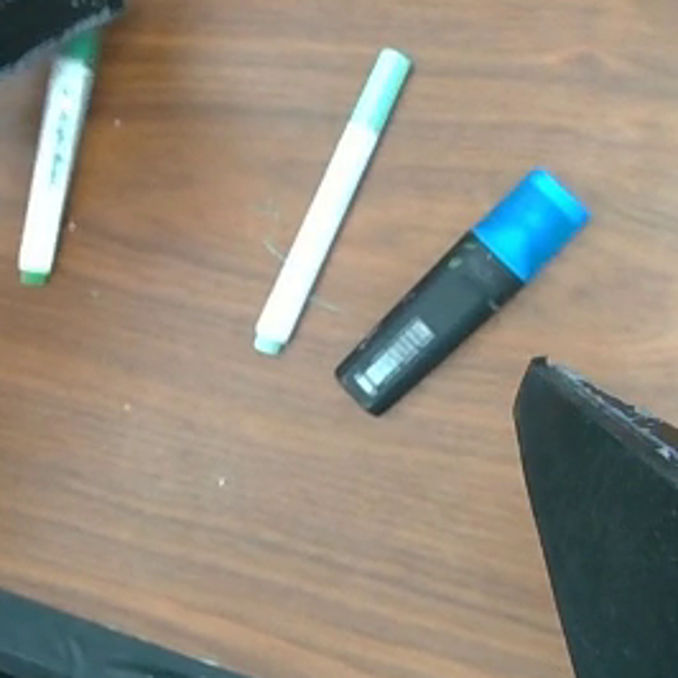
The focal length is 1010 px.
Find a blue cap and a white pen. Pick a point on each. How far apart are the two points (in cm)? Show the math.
Blue cap: pixel (539, 215), depth ≈ 34.6 cm
White pen: pixel (358, 138), depth ≈ 37.6 cm
Offset across the image ≈ 6.6 cm
Depth offset = 37.6 − 34.6 = 3.0 cm
Straight-line distance = √(offset across the image² + depth offset²) = √(6.6² + 3.0²) = 7.2 cm
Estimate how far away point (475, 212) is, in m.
0.369
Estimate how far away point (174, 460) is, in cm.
39.9
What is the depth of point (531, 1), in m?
0.367
